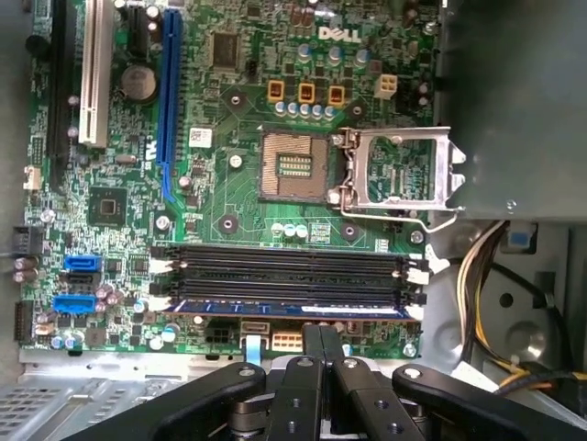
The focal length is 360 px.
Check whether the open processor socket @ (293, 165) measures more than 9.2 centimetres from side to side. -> No.
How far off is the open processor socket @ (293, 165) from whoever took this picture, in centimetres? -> 22.1 centimetres.
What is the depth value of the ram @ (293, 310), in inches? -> 8.1 inches.
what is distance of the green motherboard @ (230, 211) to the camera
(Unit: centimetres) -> 22.0 centimetres.
